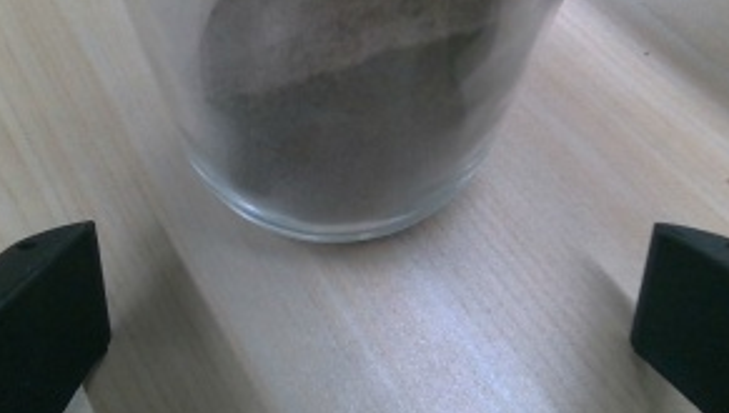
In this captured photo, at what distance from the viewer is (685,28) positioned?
0.168 metres

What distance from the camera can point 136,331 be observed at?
0.390 feet

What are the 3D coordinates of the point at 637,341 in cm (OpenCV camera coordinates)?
(5.8, 2.9, 12.1)

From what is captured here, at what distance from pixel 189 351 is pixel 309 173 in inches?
1.92

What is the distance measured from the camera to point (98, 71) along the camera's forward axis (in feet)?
0.495

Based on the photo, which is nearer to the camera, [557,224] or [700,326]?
[700,326]

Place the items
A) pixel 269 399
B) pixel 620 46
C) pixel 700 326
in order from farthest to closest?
pixel 620 46, pixel 269 399, pixel 700 326

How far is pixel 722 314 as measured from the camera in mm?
78

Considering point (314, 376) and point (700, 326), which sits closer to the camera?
point (700, 326)

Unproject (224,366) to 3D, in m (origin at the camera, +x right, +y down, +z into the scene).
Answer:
(-0.031, 0.035, 0.117)

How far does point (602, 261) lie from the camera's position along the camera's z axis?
0.436 ft

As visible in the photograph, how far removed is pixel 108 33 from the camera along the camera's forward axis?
0.157 metres

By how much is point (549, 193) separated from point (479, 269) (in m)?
0.027

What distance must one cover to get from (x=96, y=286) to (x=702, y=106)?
0.508 feet

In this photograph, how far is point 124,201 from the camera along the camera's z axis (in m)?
0.133

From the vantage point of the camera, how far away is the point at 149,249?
5.04 inches

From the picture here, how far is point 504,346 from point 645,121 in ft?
0.241

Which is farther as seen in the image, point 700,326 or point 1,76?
point 1,76

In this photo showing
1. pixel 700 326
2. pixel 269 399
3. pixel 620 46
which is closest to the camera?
pixel 700 326

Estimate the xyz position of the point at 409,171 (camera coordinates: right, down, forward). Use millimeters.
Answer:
(9, -7, 113)

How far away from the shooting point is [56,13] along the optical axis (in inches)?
6.29

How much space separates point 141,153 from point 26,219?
0.106 feet
